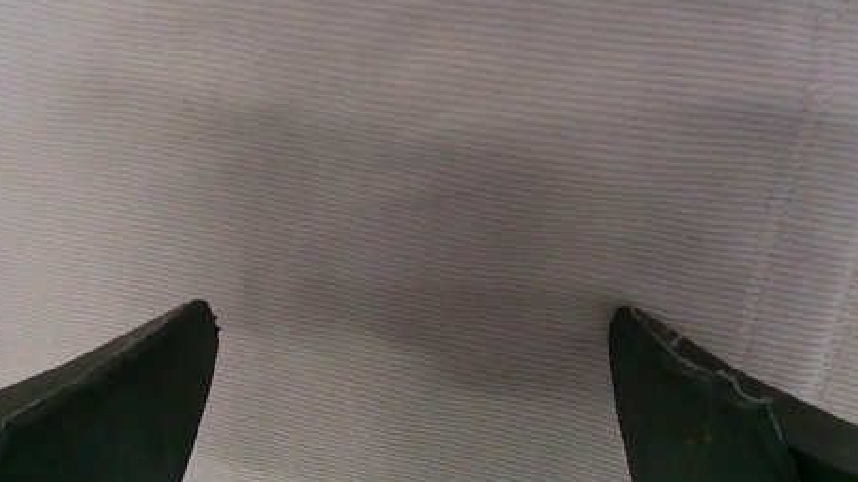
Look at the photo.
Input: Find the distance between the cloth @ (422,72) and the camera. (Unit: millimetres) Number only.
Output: 142
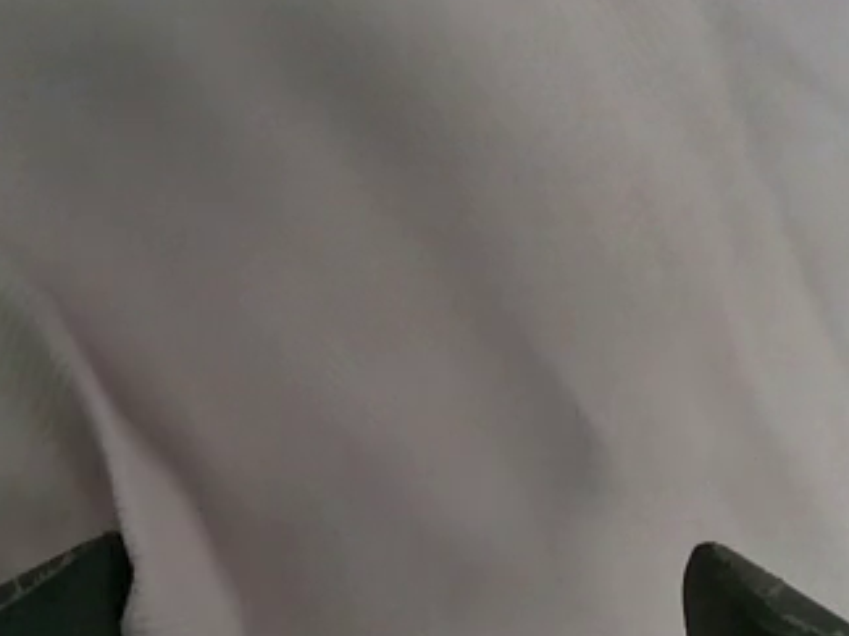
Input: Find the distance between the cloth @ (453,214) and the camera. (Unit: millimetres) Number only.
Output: 164
